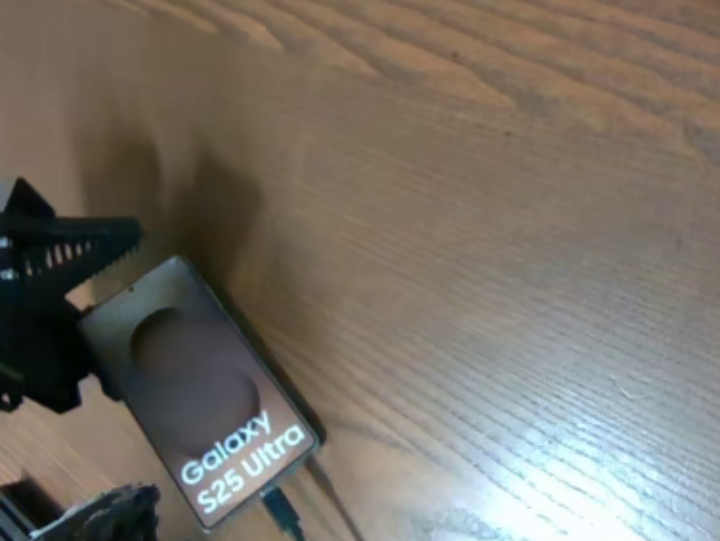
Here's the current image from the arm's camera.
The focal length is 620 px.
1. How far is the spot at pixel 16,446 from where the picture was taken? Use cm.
56 centimeters
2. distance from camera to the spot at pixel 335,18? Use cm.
36 centimeters
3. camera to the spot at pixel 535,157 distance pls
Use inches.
11 inches
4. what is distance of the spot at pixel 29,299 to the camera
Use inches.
13 inches
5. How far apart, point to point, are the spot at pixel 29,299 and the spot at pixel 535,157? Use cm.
26 centimeters
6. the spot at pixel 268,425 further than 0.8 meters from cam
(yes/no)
no
